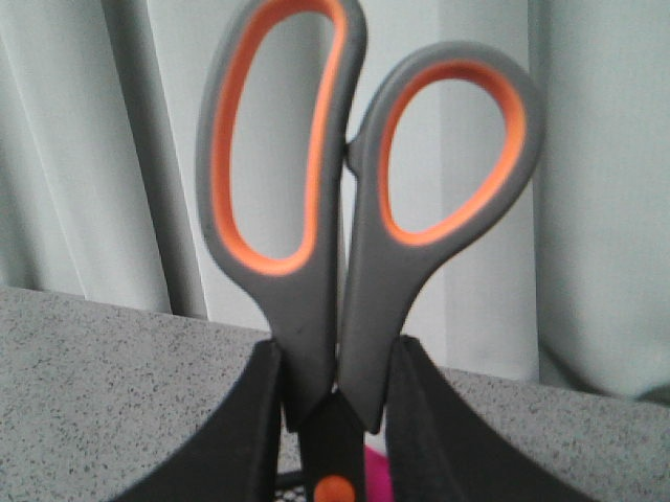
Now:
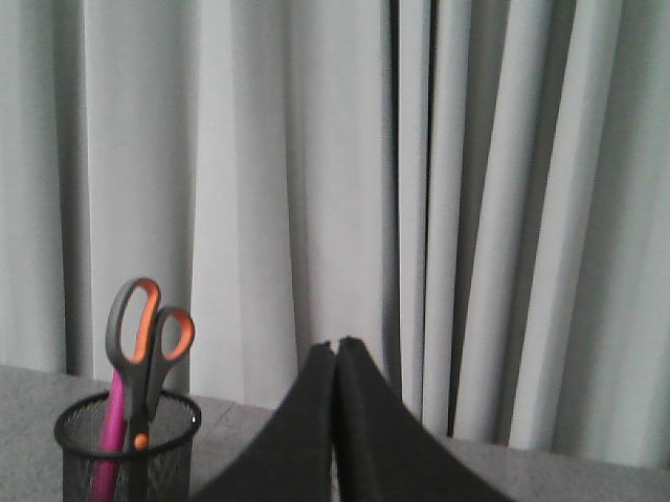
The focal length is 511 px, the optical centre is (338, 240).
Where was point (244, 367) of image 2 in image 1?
[446, 309]
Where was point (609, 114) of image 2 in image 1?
out of view
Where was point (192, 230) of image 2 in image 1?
hidden
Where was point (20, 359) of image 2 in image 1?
[105, 291]
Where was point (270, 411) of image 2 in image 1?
[496, 378]
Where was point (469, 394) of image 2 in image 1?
out of view
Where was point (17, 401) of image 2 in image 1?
[103, 368]
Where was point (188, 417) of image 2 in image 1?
out of view
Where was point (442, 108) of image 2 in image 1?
out of view
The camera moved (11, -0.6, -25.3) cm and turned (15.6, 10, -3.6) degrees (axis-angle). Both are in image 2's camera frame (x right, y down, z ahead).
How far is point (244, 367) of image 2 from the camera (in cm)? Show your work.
Match in image 1: (446, 309)
Lens distortion: small
Without the rotation = (446, 309) rotated by (-15.6, -10, 3.6) degrees = (350, 461)
Parallax in x = 350 − 244 = 106 px
Pixels from centre = 350 − 338 = 12 px
Depth = (focal length × move right − pixels from centre × move ahead) ÷ parallax = (511 × 11 − 12 × (-25.3)) ÷ 106 = (5621 − (-303.6)) ÷ 106 = 5924.6 ÷ 106 = 55.9 cm
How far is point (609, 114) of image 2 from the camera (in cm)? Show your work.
Match in image 1: out of view, so can't triangulate
Depth by eye ≈ 51.2 cm
